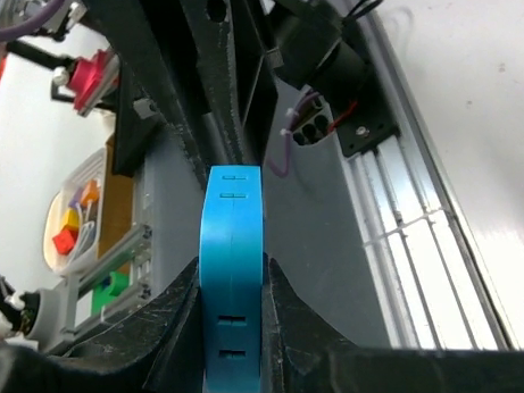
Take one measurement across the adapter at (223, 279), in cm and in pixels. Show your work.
Real size: about 1.6 cm
Edge pixels: (199, 279), (261, 279)
Apparent size = 261 - 199 = 62 px
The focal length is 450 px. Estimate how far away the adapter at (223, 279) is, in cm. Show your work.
Depth = focal length * real size / apparent size = 450 * 1.6 / 62 = 11.6 cm
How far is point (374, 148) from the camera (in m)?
0.500
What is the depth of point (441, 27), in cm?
48.2
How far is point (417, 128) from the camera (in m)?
0.463
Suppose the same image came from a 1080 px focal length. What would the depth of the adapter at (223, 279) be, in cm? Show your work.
Depth = focal length * real size / apparent size = 1080 * 1.6 / 62 = 27.9 cm
